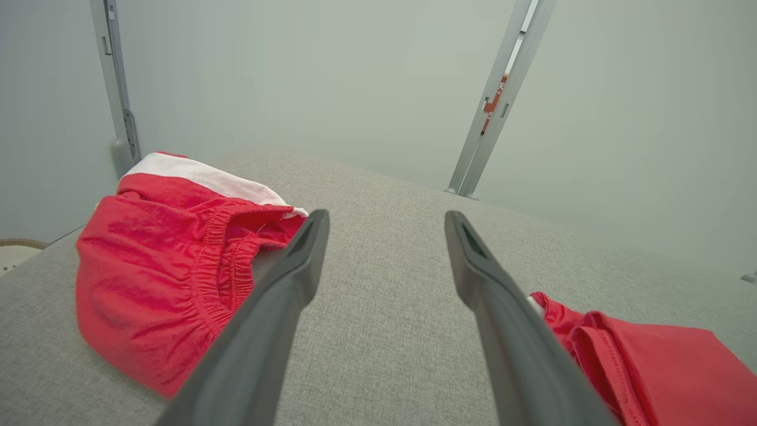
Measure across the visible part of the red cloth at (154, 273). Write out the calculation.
True size ≈ 17.6 cm
Edge pixels: (97, 351), (229, 174)
Size in the image = sqrt((229 - 97)^2 + (351 - 174)^2) = 221 px
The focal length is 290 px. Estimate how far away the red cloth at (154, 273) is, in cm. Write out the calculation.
Depth = focal length * true size / size in the image = 290 * 17.6 / 221 = 23.1 cm
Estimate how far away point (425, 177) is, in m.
0.842
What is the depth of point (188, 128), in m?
0.864
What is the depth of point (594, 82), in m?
0.672
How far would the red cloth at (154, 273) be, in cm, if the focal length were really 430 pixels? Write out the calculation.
Depth = focal length * true size / size in the image = 430 * 17.6 / 221 = 34.2 cm
